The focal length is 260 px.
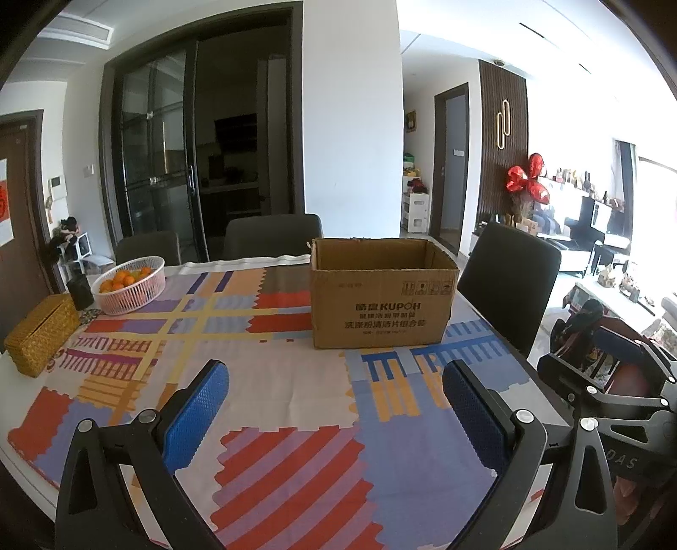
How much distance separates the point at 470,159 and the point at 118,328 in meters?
2.995

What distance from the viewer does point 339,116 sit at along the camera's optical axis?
4.043ft

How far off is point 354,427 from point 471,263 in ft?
2.701

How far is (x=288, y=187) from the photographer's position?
1.510 m

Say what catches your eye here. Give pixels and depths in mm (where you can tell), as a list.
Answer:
- worktop (288, 381): 365 mm
- woven yellow box (42, 334)
- open cardboard box (383, 303): 382 mm
- white basket (129, 286): 493 mm
- patterned cloth (271, 457): 251 mm

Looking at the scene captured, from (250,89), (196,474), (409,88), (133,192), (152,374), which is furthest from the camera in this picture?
(409,88)

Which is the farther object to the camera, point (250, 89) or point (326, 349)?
point (250, 89)

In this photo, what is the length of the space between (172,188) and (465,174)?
275.6 centimetres

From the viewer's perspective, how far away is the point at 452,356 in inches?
15.77

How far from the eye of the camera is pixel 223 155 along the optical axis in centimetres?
296.2

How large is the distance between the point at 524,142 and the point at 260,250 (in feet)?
9.252

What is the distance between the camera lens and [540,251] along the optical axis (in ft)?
2.056

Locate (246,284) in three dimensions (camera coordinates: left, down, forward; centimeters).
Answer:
(23.1, -0.9, 65.1)

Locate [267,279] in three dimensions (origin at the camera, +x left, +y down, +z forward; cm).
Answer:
(18.0, -2.1, 67.3)

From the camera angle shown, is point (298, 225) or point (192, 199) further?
point (192, 199)

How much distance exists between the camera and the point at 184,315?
0.515 m

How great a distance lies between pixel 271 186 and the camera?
159.9cm

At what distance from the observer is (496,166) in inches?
80.15
